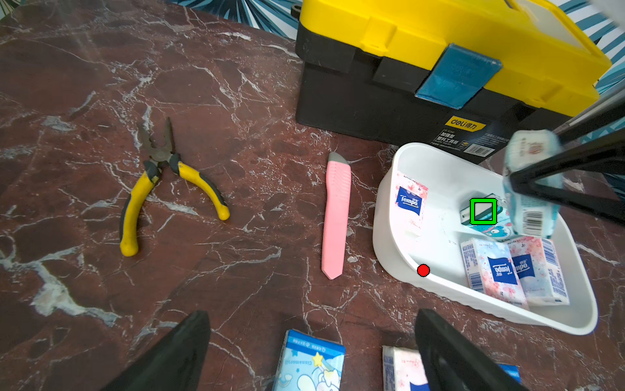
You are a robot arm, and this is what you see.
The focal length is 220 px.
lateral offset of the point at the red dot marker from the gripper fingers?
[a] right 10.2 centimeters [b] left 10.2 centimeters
[a]
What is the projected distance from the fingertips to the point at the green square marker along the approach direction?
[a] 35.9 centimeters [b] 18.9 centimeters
[b]
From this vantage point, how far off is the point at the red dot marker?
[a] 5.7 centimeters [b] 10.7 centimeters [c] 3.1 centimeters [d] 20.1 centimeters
[d]
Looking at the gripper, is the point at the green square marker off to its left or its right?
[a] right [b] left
[a]
